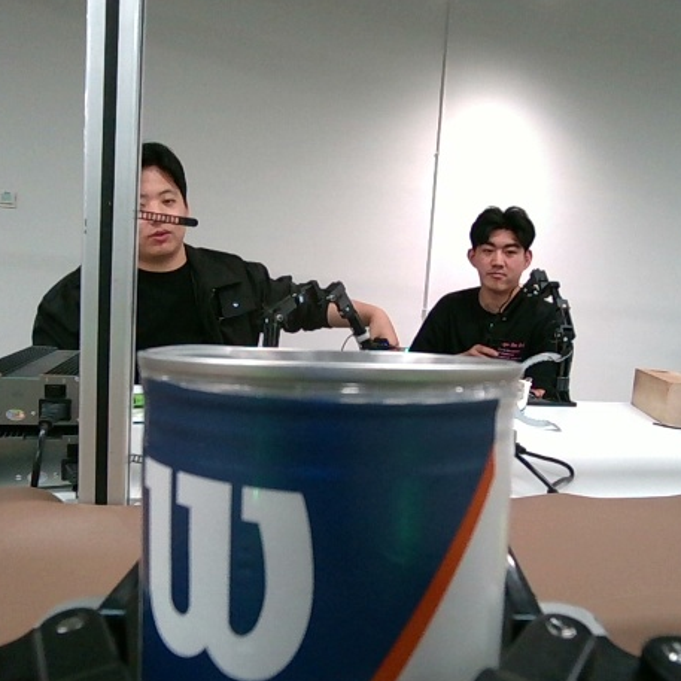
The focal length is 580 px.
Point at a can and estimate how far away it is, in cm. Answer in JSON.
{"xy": [327, 489], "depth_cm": 8.4}
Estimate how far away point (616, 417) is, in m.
1.235
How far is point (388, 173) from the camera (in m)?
3.414
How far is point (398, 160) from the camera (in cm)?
341.6
